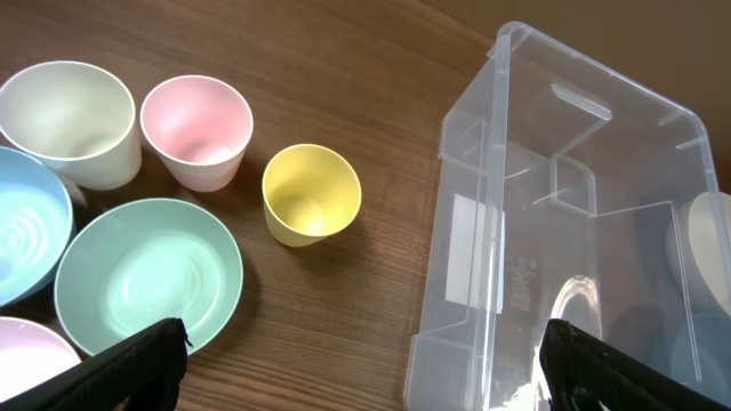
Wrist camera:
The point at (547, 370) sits 3.6in from the camera.
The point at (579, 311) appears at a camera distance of 17.2in.
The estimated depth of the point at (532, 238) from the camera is 17.7in.
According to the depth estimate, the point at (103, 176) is 10.9in from the camera.
